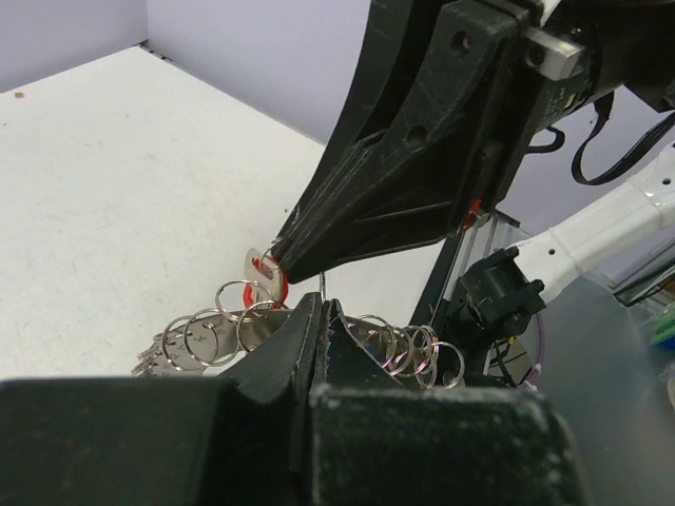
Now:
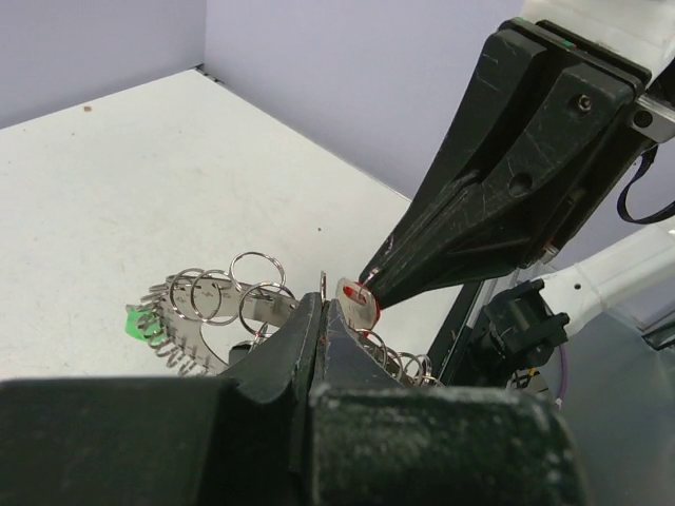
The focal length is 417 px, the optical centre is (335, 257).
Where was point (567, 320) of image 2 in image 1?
[542, 287]
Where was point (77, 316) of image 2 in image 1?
[26, 325]
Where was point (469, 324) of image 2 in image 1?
[446, 296]
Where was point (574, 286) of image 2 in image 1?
[548, 251]
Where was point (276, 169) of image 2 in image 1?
[236, 149]
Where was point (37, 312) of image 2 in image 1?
out of view
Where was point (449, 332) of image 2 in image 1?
[427, 306]
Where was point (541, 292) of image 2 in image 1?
[516, 260]
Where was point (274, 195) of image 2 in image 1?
[235, 178]
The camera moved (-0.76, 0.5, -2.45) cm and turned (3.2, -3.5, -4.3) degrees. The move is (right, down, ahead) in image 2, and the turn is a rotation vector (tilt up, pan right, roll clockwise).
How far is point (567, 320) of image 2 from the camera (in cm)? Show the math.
Same point in image 1: (542, 287)
Lens distortion: small
Without the rotation = (542, 287) rotated by (-3.2, 3.5, 4.3) degrees = (572, 329)
Shift in y = 329 − 320 = 9 px, too small to triangulate
Estimated depth ≈ 43.8 cm
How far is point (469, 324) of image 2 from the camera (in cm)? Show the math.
Same point in image 1: (446, 296)
Lens distortion: small
Without the rotation = (446, 296) rotated by (-3.2, 3.5, 4.3) degrees = (470, 330)
Shift in y = 330 − 324 = 6 px, too small to triangulate
Estimated depth ≈ 61.6 cm
